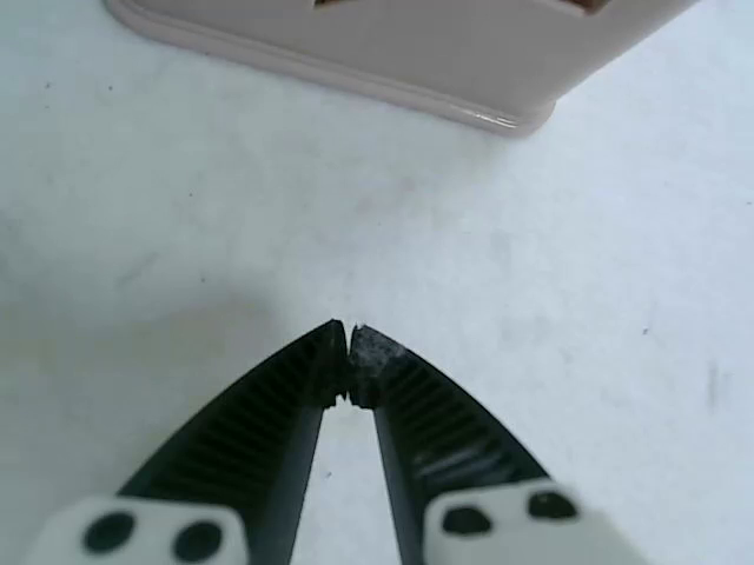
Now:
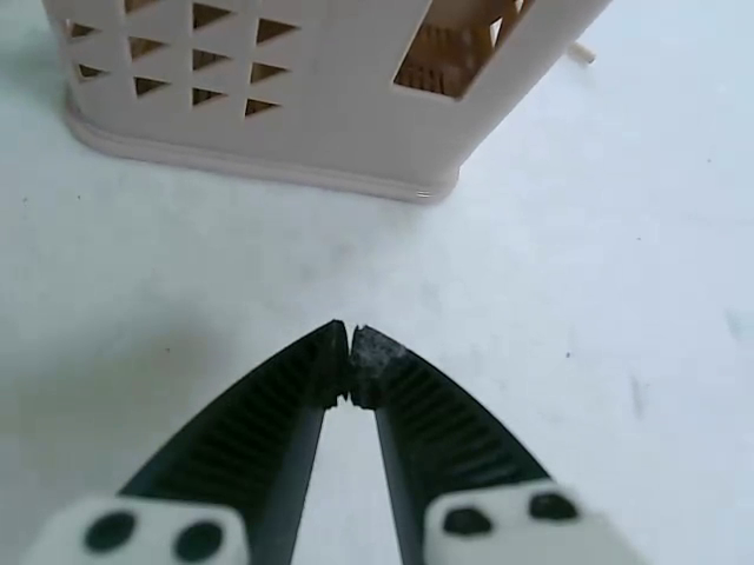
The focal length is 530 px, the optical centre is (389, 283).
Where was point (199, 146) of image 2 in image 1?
[254, 38]
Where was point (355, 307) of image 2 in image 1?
[414, 254]
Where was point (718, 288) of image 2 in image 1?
out of view
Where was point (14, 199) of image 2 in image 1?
[38, 84]
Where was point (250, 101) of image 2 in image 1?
out of view
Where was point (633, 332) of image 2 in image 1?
[722, 313]
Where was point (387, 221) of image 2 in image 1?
[462, 153]
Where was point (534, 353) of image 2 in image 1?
[607, 327]
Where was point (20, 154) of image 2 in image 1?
[46, 28]
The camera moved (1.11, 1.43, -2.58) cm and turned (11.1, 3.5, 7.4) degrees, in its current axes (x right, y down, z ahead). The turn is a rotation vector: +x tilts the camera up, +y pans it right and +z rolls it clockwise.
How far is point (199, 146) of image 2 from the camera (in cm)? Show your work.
In image 1: (254, 38)
Lens distortion: small
Without the rotation = (254, 38) rotated by (-11.1, -3.5, -7.4) degrees = (206, 170)
Shift in y = 170 − 146 = 24 px
Pixels from centre = 170 − 283 = -113 px
Depth = (focal length × move down − pixels from centre × move ahead) ÷ shift = (530 × 1.43 − (-113) × (-2.58)) ÷ 24 = (757.9 − 291.54) ÷ 24 = 466.36 ÷ 24 = 19.4 cm
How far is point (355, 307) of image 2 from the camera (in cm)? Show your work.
In image 1: (414, 254)
Lens distortion: small
Without the rotation = (414, 254) rotated by (-11.1, -3.5, -7.4) degrees = (384, 356)
Shift in y = 356 − 307 = 49 px
Pixels from centre = 356 − 283 = 73 px
Depth = (focal length × move down − pixels from centre × move ahead) ÷ shift = (530 × 1.43 − 73 × (-2.58)) ÷ 49 = (757.9 − (-188.34)) ÷ 49 = 946.24 ÷ 49 = 19.3 cm
